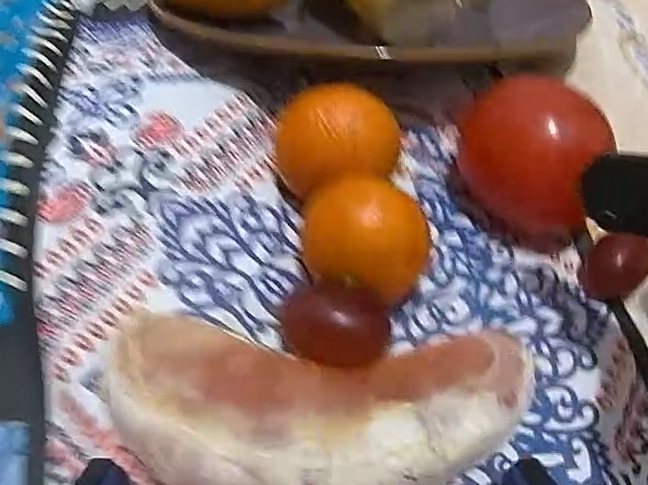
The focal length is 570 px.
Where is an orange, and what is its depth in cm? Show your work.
Position in the image: (363, 232)
Edges: (304, 215), (428, 256)
Size in pixels = √((428 − 304)² + (256 − 215)²) = 131 px
Physical size ≈ 3.2 cm
Distance = focal length × physical size ÷ size in pixels = 570 × 3.2 ÷ 131 = 13.9 cm
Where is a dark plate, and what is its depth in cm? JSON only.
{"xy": [537, 17], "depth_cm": 20.4}
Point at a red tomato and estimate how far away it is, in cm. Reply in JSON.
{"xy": [527, 137], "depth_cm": 14.1}
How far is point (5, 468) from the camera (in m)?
0.122
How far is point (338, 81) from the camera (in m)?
0.190
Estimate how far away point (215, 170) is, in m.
0.164
